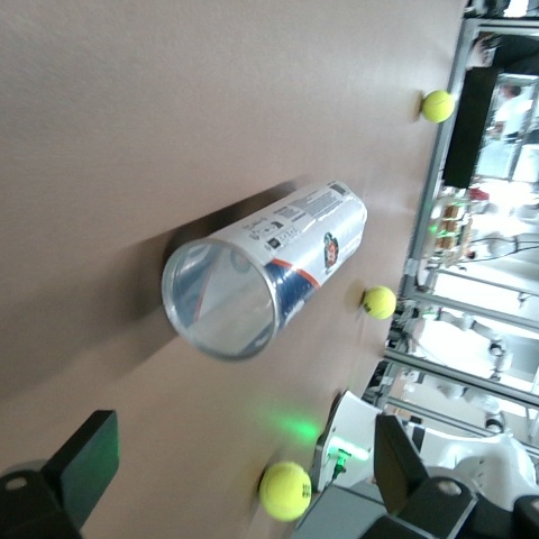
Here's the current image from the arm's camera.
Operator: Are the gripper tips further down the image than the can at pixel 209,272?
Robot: Yes.
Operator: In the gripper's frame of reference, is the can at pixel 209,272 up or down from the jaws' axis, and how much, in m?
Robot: Up by 0.055 meters.
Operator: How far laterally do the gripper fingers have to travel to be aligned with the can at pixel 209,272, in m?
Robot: Left by 0.028 meters.
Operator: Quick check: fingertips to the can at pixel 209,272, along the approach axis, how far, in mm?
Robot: Approximately 100 millimeters.
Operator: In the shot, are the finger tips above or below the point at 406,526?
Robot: Above.
